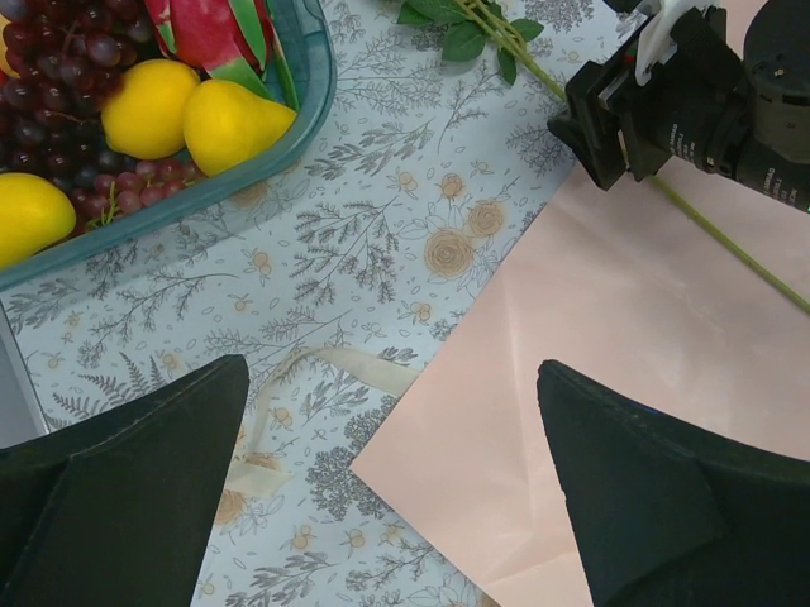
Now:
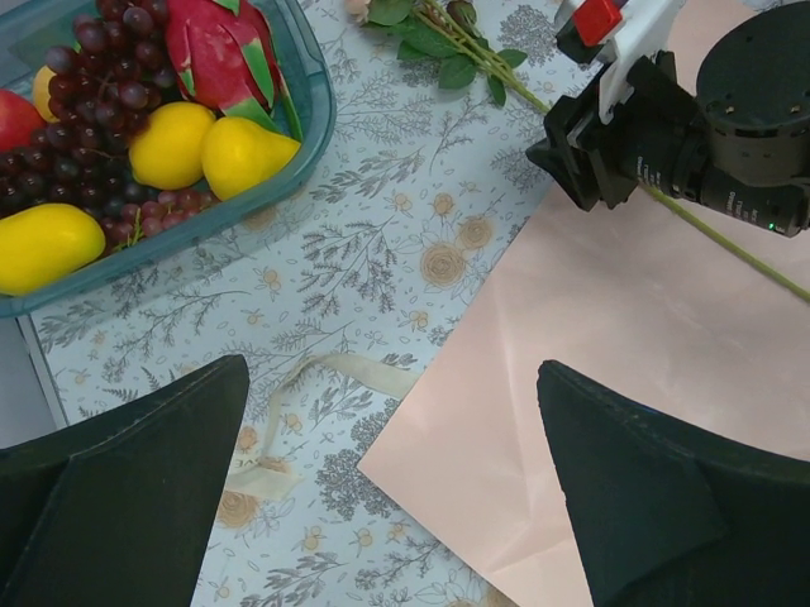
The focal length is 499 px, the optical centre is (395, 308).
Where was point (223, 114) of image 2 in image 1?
[208, 76]
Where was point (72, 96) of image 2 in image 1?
[32, 49]
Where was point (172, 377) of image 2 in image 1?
[153, 365]
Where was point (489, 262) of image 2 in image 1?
[499, 252]
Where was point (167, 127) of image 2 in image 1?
[144, 88]
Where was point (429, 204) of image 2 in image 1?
[436, 185]
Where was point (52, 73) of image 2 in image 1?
[6, 21]
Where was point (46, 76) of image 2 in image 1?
[1, 24]
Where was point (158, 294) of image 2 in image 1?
[138, 273]
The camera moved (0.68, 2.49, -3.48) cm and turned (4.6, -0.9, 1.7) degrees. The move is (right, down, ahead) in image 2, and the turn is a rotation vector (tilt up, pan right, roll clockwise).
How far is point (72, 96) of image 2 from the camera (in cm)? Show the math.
Match in image 1: (32, 49)
Lens distortion: small
With the camera's turn undone = (32, 49) rotated by (-4.6, 0.9, -1.7) degrees = (50, 110)
Parallax in x = 50 − 72 = -22 px
Pixels from centre = 50 − 395 = -345 px
Depth = (focal length × move right − pixels from centre × move ahead) / parallax = (499 × 0.68 − (-345) × (-3.48)) / (-22) = (339.32 − 1200.6) / (-22) = -861.28 / (-22) = 39.1 cm
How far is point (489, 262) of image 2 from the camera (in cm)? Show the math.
Match in image 1: (499, 252)
Lens distortion: small
With the camera's turn undone = (499, 252) rotated by (-4.6, 0.9, -1.7) degrees = (505, 289)
Parallax in y = 289 − 262 = 27 px
Pixels from centre = 289 − 308 = -19 px
Depth = (focal length × move down − pixels from centre × move ahead) / parallax = (499 × 2.49 − (-19) × (-3.48)) / 27 = (1242.51 − 66.12) / 27 = 1176.39 / 27 = 43.6 cm
